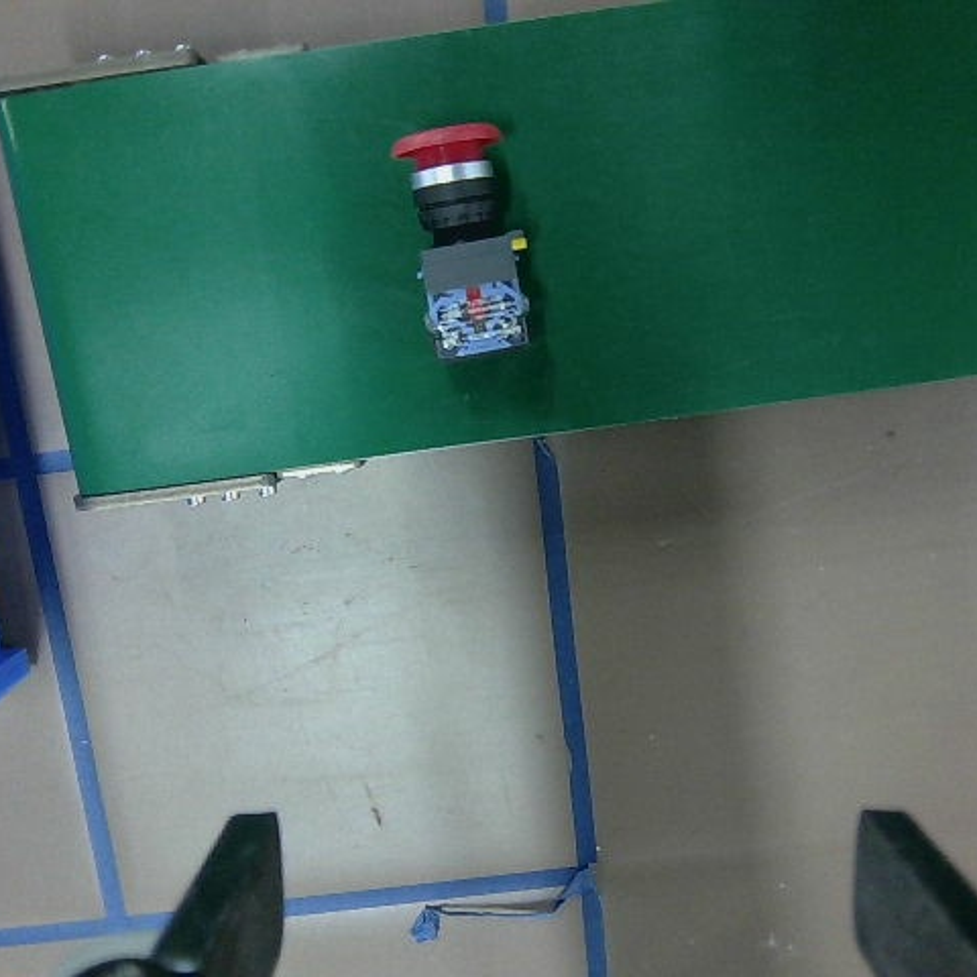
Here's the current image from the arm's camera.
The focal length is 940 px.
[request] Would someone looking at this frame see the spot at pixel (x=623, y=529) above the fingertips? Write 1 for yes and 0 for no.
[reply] 1.
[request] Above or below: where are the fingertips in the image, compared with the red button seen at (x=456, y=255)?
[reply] Below.
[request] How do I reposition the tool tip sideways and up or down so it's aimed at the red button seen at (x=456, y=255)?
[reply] Left 2.9 cm and up 12.2 cm.
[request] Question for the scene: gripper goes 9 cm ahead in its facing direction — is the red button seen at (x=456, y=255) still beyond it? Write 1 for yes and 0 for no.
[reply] 1
